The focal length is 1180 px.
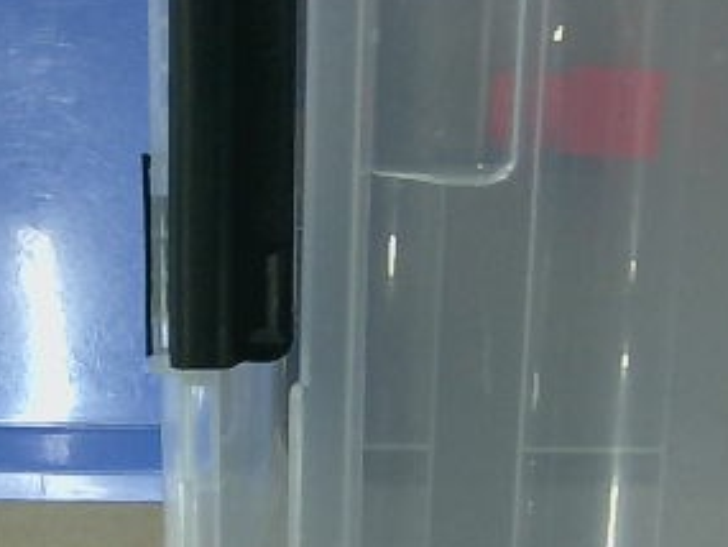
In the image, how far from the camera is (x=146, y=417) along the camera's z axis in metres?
0.48

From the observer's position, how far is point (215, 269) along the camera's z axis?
298mm

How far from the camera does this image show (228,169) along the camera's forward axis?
297 mm

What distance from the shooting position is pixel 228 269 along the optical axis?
0.30 m

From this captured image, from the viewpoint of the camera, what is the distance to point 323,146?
0.31 meters

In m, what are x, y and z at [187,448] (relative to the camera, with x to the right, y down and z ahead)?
(-0.046, 0.046, 0.306)

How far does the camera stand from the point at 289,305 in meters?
0.31

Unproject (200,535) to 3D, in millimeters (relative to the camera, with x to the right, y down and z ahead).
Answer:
(-43, 69, 306)

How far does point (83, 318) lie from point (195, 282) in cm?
19.1

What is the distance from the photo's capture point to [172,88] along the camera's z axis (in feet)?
0.96

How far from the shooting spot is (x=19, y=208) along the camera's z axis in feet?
1.53

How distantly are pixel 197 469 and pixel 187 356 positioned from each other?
3.2 centimetres

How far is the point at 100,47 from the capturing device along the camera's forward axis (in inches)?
18.13

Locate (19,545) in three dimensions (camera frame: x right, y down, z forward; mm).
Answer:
(-145, 115, 485)
